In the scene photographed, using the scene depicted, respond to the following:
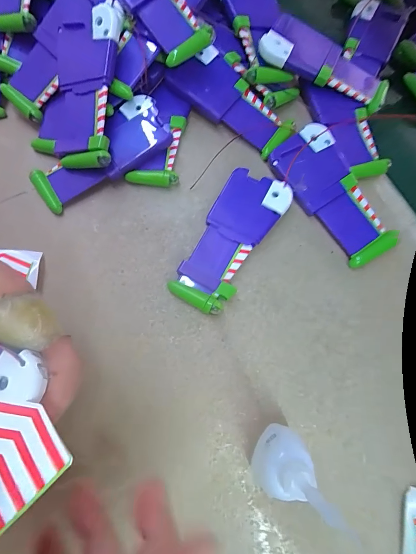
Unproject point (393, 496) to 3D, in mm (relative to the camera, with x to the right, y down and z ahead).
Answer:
(116, 137, 194)

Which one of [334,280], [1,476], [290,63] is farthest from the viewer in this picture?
[290,63]

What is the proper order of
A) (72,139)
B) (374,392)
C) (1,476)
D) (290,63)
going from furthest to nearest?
(72,139), (290,63), (374,392), (1,476)

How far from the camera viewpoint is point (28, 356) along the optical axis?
12.4 centimetres

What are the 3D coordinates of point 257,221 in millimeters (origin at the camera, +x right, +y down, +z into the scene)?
(39, -44, 243)

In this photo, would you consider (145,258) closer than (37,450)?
No

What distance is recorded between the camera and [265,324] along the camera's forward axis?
0.23 meters

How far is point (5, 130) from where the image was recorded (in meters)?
0.29

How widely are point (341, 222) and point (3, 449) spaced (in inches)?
9.74

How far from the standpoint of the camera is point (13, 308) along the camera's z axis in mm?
126

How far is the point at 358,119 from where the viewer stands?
0.906 feet

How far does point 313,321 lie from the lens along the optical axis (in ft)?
0.76

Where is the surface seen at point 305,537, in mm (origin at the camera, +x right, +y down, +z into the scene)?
(60, 159, 189)

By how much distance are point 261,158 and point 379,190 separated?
0.10 meters

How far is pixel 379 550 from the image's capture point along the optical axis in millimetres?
187

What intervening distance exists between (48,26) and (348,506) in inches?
16.29

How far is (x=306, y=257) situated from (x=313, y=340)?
6.5cm

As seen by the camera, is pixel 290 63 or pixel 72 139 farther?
pixel 72 139

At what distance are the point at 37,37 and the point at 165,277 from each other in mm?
232

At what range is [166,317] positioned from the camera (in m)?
0.23

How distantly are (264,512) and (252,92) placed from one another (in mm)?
321

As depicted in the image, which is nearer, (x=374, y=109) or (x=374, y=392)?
(x=374, y=392)

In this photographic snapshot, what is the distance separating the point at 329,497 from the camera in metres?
0.19
